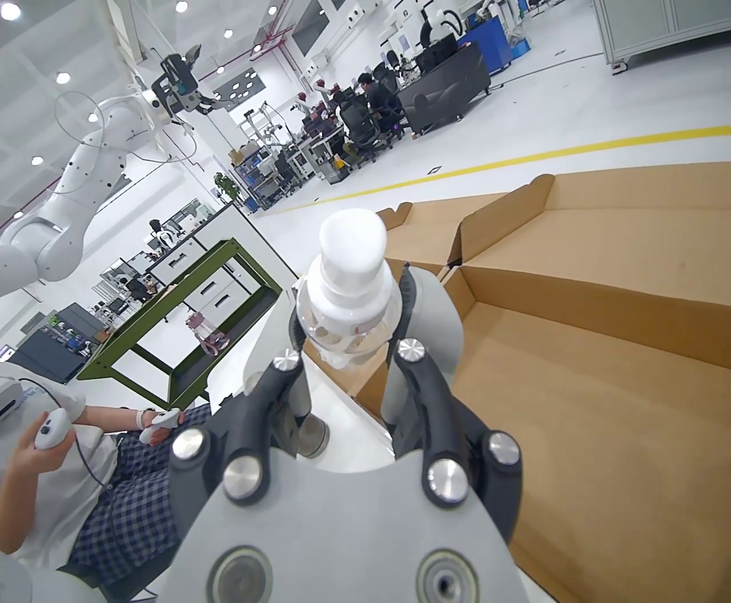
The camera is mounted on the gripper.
From where this photo was taken, how far away is the white cap at (348, 269)? Use metres. Format: JSON Answer: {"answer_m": 0.07}
How far is point (449, 159) from where the picture was taken? Use metres. Format: JSON Answer: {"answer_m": 2.56}
Give the 3D distance separating point (574, 89) and the white cap at (348, 269). Use metres. Format: JSON Answer: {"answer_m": 3.26}
